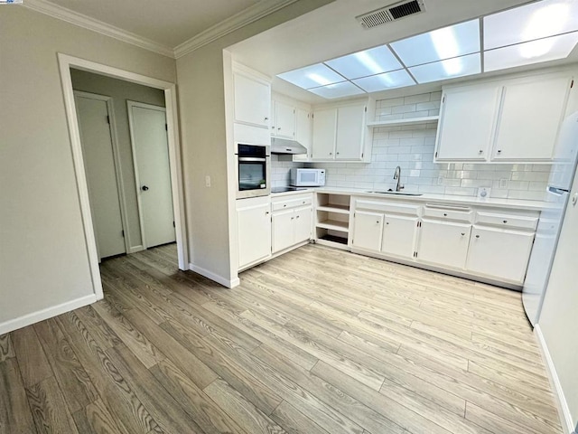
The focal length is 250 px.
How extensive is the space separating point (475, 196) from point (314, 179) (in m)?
2.26

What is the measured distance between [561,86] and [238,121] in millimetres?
3261

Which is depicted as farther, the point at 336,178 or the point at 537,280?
the point at 336,178

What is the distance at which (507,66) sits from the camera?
253 centimetres

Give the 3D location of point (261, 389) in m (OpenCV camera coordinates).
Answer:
(-0.17, 1.04, 1.49)

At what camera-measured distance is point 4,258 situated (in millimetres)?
1894

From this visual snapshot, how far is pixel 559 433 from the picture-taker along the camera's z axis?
4.11ft

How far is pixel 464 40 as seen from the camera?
208 cm

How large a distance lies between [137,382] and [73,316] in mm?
1177

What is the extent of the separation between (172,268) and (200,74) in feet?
7.58

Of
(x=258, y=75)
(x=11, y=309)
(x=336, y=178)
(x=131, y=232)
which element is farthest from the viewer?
(x=336, y=178)

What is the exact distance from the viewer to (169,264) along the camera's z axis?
10.9 feet

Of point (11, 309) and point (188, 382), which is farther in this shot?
point (11, 309)

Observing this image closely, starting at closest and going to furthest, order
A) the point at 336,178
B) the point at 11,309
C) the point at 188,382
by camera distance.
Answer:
the point at 188,382
the point at 11,309
the point at 336,178

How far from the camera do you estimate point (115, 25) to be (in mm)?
2189

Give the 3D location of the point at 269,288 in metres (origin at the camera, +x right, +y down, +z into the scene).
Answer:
(-0.21, 0.79, 2.69)

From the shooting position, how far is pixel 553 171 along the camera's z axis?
2236 millimetres

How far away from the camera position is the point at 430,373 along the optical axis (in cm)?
161

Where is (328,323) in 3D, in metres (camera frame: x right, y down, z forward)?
(0.34, 0.91, 2.12)

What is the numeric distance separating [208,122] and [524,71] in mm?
3372

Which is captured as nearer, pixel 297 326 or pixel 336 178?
pixel 297 326

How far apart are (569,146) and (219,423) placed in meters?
3.02

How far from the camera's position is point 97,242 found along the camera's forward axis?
331 centimetres
